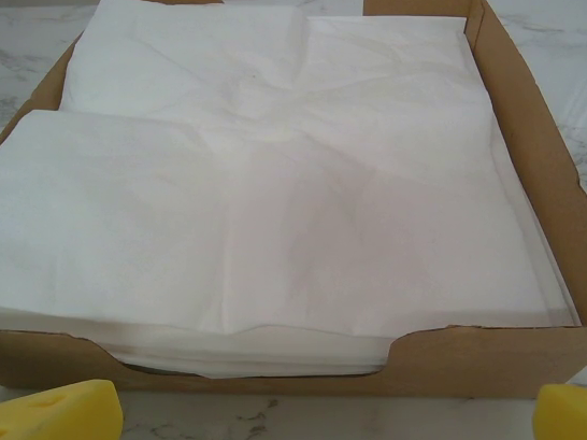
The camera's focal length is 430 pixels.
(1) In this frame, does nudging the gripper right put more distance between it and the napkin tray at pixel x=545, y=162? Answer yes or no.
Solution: No.
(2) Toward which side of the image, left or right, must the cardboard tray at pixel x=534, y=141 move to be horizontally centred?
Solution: left
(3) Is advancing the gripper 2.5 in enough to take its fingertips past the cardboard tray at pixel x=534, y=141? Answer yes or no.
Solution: No.
